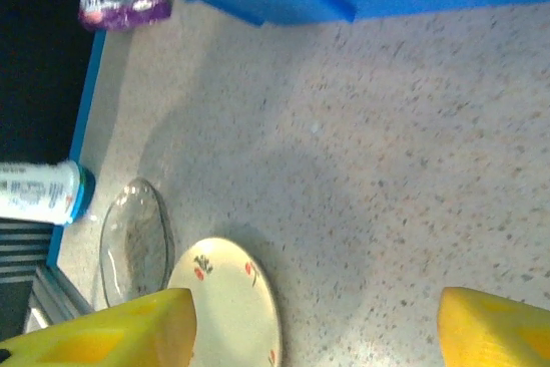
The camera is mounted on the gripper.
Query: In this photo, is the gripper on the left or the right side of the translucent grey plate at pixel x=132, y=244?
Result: right
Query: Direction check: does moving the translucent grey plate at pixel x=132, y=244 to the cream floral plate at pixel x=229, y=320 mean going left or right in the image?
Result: right
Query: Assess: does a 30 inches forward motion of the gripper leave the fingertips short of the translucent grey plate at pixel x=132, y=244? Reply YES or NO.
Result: NO
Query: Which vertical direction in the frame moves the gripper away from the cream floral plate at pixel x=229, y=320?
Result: up
